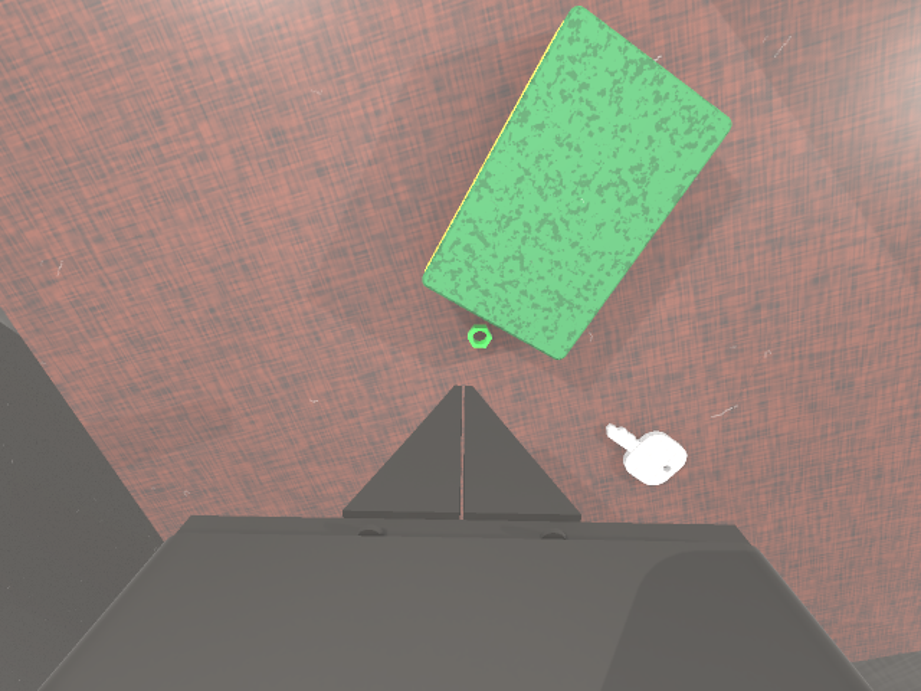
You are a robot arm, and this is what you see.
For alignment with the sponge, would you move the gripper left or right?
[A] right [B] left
A
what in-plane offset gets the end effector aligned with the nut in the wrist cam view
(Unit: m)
right: 0.007 m; up: 0.007 m
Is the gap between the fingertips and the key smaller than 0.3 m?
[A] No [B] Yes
B
